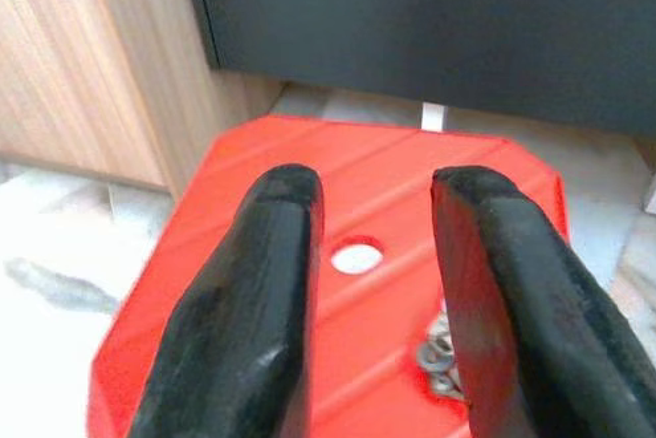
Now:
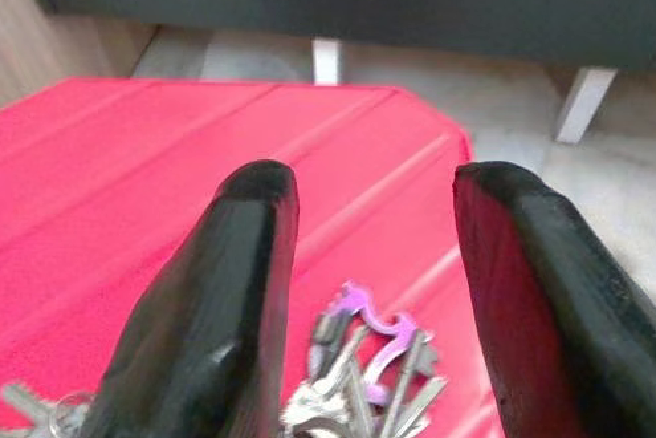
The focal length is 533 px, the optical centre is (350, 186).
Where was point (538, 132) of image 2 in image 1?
[627, 202]
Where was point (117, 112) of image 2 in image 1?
[301, 135]
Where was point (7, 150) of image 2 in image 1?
[228, 154]
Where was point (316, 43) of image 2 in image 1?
[424, 106]
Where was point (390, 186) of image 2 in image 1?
hidden
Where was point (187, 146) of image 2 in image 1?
[350, 162]
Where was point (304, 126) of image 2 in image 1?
[434, 156]
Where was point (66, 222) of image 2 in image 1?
hidden
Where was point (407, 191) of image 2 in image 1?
hidden
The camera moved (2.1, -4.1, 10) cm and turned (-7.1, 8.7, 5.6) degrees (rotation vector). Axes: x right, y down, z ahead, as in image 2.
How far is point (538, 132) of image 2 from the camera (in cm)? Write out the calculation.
Match in image 1: (627, 202)
Lens distortion: small
Without the rotation = (627, 202) rotated by (7.1, -8.7, -5.6) degrees = (530, 115)
Disparity in y = 115 - 132 = -17 px
Pixels from centre = 115 - 186 = -71 px
Depth = (focal length * move down - pixels from centre * move ahead) / disparity = (533 * (-4.1) - (-71) * 10) / (-17) = (-2185.3 - (-710)) / (-17) = -1475.3 / (-17) = 86.8 cm
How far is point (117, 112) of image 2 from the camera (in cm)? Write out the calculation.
Match in image 1: (301, 135)
Lens distortion: small
Without the rotation = (301, 135) rotated by (7.1, -8.7, -5.6) degrees = (207, 74)
Disparity in x = 207 - 117 = 90 px
Pixels from centre = 207 - 350 = -143 px
Depth = (focal length * move right - pixels from centre * move ahead) / disparity = (533 * 2.1 - (-143) * 10) / 90 = (1119.3 - (-1430)) / 90 = 2549.3 / 90 = 28.3 cm
